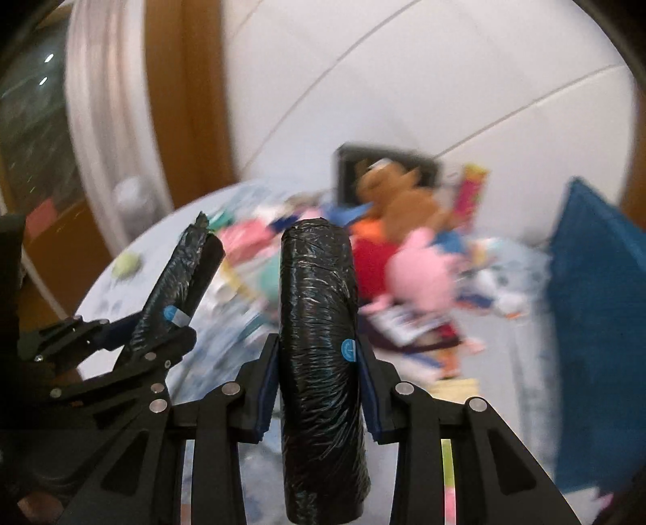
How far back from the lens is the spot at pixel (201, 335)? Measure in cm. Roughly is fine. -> approx. 40cm
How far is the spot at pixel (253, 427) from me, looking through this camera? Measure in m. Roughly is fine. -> approx. 0.06m
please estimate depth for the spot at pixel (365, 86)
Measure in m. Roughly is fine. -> approx. 0.58m
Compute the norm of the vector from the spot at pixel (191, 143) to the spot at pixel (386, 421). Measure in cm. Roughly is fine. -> approx. 110cm
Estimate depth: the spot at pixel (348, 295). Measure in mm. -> approx. 114mm
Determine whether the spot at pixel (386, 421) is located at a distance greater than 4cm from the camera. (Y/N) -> Y
